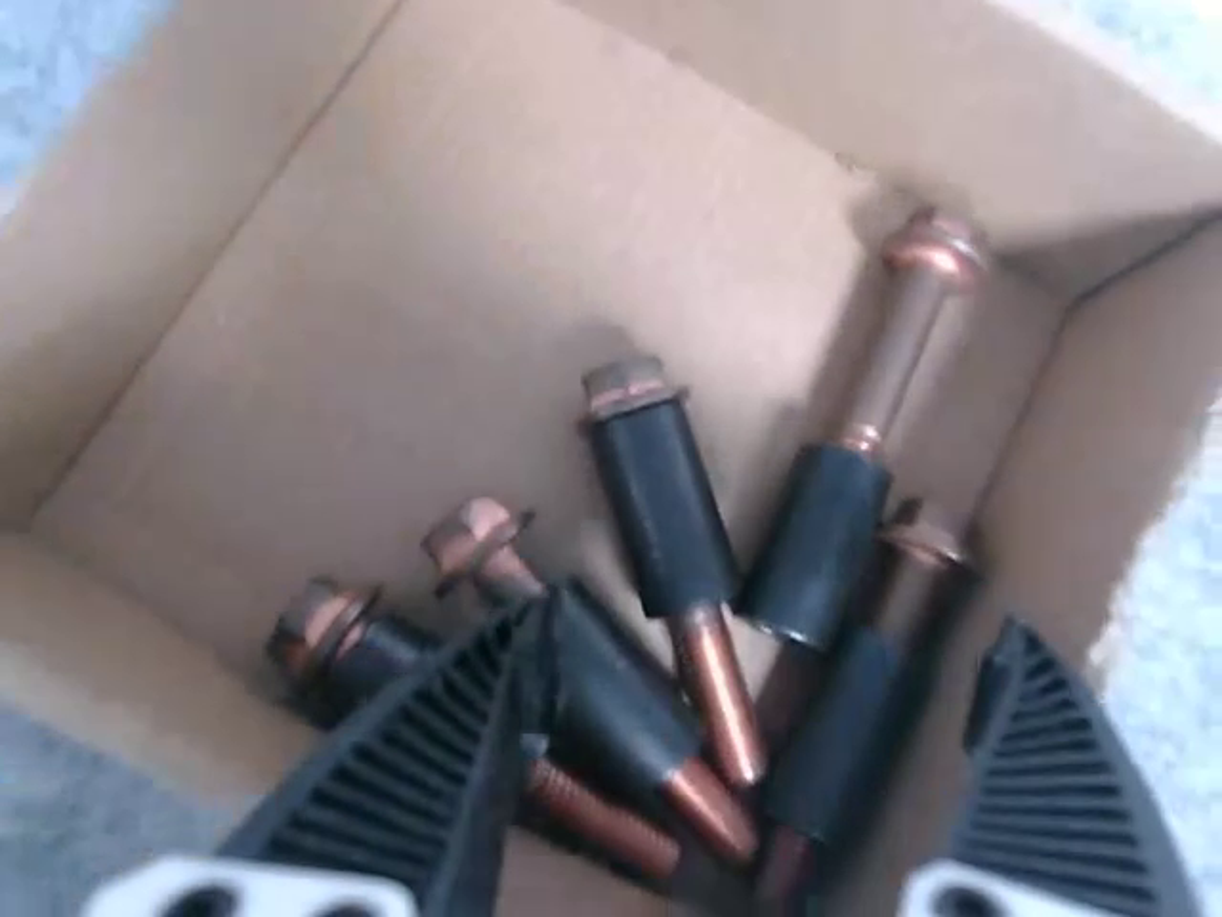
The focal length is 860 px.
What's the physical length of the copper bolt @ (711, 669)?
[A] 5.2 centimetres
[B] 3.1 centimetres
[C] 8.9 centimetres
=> B
